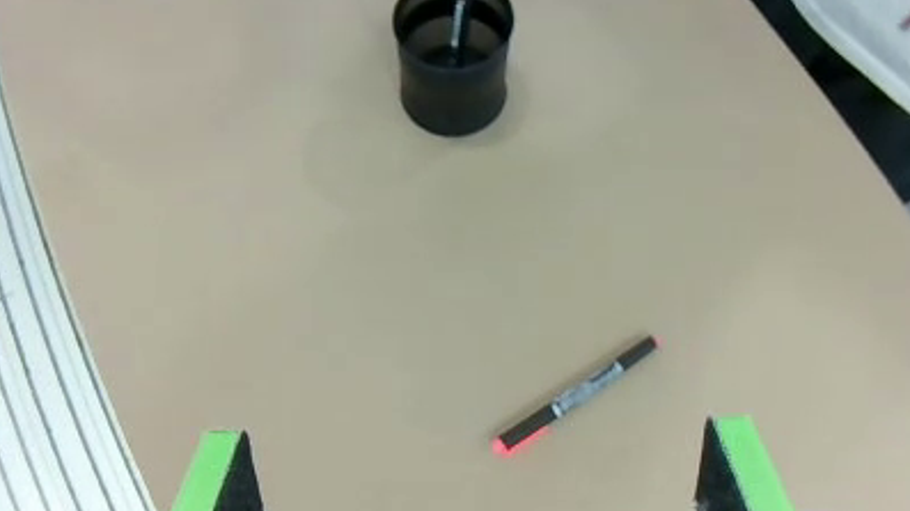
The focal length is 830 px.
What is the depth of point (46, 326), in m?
0.71
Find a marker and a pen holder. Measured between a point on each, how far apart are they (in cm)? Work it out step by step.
Marker: pixel (590, 388), depth ≈ 54.8 cm
Pen holder: pixel (452, 85), depth ≈ 56.0 cm
Gap in the image plane ≈ 22.4 cm
Depth gap = 56.0 - 54.8 = 1.2 cm
Total distance = √(gap in the image plane² + depth gap²) = √(22.4² + 1.2²) = 22.4 cm
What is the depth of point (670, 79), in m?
0.65
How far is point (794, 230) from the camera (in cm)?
59.8
